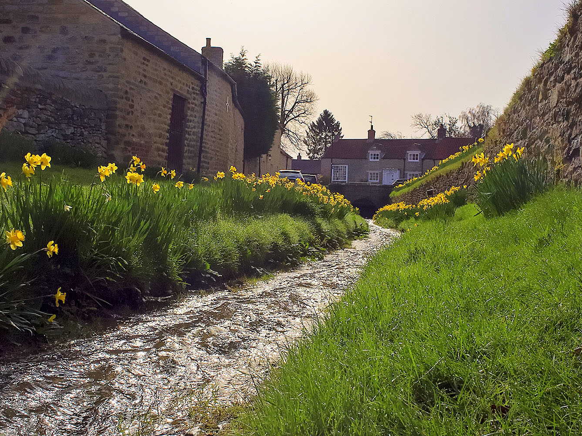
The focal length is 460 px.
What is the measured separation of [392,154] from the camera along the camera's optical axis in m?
55.4

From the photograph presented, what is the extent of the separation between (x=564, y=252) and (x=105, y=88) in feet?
44.8

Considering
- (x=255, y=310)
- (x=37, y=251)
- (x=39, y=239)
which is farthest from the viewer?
(x=255, y=310)

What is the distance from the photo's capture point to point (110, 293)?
4.30 meters

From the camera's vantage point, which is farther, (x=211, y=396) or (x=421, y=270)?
(x=421, y=270)

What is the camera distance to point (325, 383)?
2.24 metres

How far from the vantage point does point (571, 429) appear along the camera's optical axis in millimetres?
1812

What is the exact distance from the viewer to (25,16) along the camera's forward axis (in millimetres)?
13927

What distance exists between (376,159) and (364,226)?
42.0 metres

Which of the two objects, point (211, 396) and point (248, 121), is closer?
point (211, 396)

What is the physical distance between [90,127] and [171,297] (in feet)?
32.7

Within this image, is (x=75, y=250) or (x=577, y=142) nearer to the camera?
(x=75, y=250)

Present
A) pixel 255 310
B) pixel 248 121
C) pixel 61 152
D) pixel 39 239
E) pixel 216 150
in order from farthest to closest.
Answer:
pixel 248 121
pixel 216 150
pixel 61 152
pixel 255 310
pixel 39 239

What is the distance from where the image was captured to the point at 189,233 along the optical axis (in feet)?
19.5

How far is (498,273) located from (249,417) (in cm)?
269

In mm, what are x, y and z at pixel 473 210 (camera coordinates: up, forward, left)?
(152, 9339, -3618)

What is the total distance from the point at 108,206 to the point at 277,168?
3743cm

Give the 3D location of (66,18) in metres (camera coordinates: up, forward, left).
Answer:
(6.09, 13.88, 6.86)

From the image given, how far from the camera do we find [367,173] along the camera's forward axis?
184 ft

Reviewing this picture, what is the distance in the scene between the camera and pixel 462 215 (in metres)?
9.56

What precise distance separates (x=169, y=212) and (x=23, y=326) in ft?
8.03

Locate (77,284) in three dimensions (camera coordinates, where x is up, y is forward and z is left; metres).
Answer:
(-0.59, 4.03, 1.89)

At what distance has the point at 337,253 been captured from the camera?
950 centimetres
